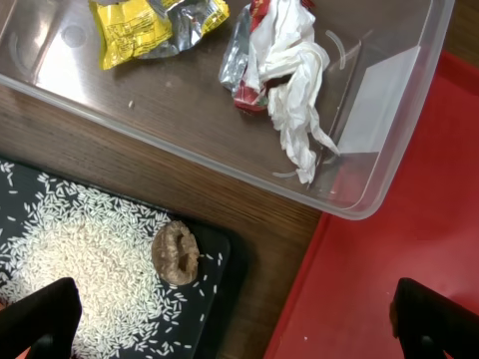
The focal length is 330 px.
### What distance along the pointing axis separates the jaws from the red tray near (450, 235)?
19.3 cm

### How far to the side of the end effector does the red tray lie?
Right 21.2 cm

